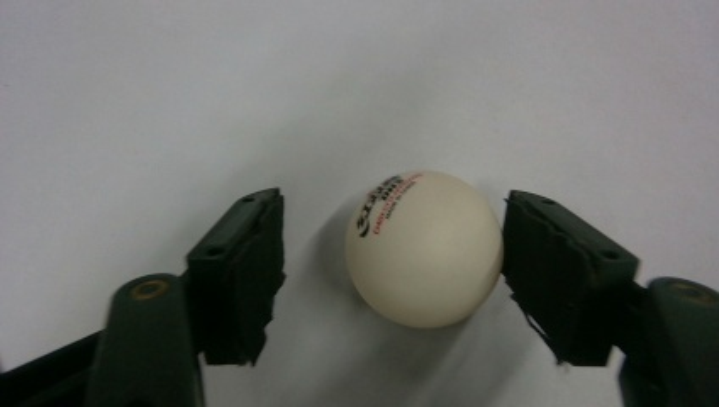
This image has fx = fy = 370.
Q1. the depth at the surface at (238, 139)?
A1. The picture puts the surface at (238, 139) at a depth of 130mm.

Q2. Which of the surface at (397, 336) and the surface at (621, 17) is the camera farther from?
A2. Of the two, the surface at (397, 336) and the surface at (621, 17), the farther is the surface at (621, 17).

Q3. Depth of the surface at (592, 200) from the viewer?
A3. From where the picture was taken, the surface at (592, 200) is about 120mm away.

